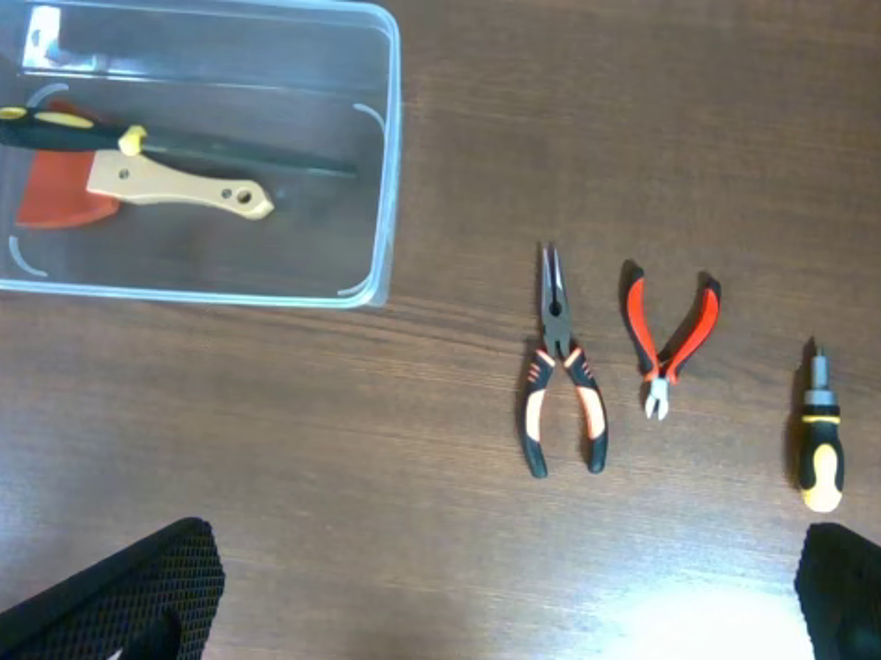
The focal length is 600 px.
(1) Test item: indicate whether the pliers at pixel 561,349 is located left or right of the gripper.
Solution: Right.
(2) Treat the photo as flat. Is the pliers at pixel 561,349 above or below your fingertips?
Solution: Above.
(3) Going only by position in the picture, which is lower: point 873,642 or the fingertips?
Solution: Point 873,642.
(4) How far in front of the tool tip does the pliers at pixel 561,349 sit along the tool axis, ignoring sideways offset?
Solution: 323 millimetres.
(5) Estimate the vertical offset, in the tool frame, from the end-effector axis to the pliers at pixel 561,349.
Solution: 123 millimetres down.
